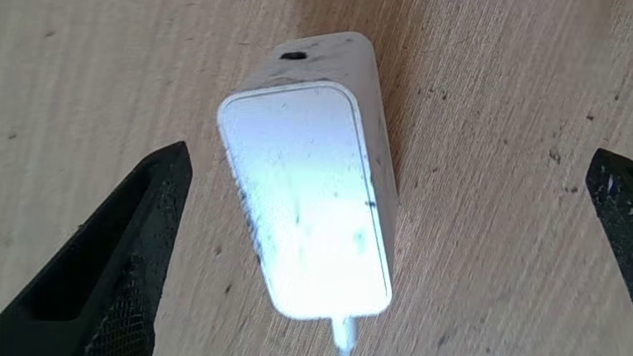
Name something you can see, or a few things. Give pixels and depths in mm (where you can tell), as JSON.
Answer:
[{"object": "desk", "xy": [527, 47], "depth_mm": 148}, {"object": "adapter", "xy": [310, 188]}]

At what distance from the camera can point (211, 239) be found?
0.18m

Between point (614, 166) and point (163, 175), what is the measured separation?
8.7cm

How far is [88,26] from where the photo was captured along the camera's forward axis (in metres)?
0.18

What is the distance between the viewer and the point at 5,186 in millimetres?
193

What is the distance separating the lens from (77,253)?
0.08 meters

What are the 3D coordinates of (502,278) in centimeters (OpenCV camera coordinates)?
(5.6, 3.0, 16.0)

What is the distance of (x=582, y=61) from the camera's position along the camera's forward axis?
145mm

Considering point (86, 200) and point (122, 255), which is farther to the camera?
point (86, 200)

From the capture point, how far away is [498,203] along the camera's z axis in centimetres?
15.6

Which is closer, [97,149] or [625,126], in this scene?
[625,126]

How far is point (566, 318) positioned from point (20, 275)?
0.611 ft

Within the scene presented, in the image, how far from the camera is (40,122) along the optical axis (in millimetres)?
186

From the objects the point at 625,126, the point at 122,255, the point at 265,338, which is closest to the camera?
the point at 122,255

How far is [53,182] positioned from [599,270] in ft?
0.58

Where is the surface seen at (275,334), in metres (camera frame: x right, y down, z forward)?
(-0.013, 0.052, 0.179)

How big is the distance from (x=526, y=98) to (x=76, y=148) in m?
0.14

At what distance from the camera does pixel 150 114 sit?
0.18 meters
